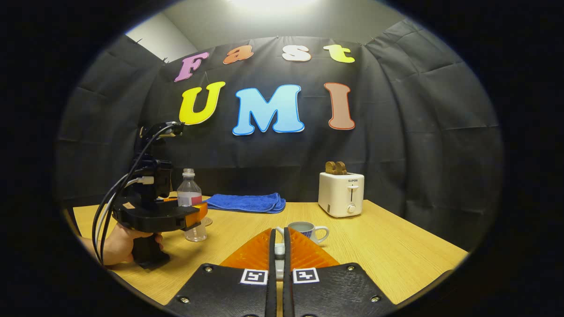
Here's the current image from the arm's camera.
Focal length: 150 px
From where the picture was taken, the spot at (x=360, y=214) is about forty-seven centimetres away.
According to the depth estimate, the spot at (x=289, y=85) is seventy-one centimetres from the camera.
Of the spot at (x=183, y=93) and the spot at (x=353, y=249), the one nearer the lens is the spot at (x=353, y=249).
